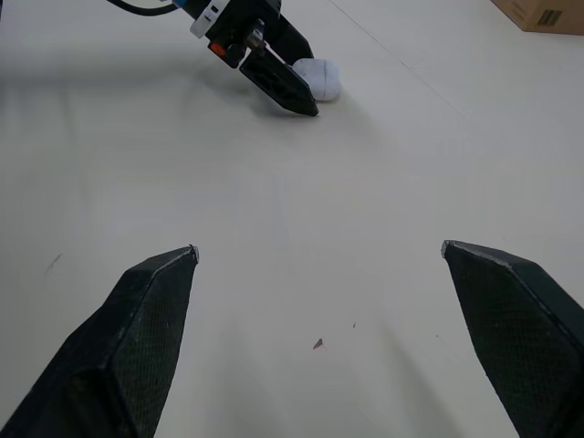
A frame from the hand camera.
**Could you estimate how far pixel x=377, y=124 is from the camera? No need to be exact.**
12 inches.

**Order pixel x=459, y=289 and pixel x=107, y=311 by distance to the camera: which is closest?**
Pixel x=107, y=311.

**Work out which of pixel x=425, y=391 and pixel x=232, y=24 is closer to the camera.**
Pixel x=425, y=391.

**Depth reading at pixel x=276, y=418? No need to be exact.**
6 inches.

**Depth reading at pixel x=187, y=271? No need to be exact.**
4 inches.

